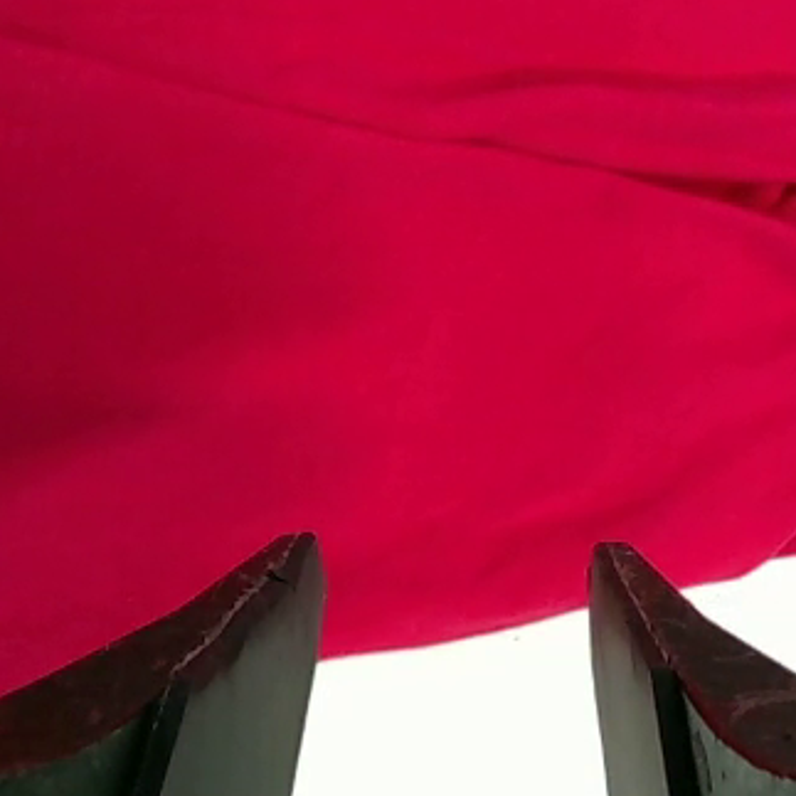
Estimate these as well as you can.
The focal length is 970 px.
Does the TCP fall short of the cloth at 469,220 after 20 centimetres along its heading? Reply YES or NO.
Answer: NO
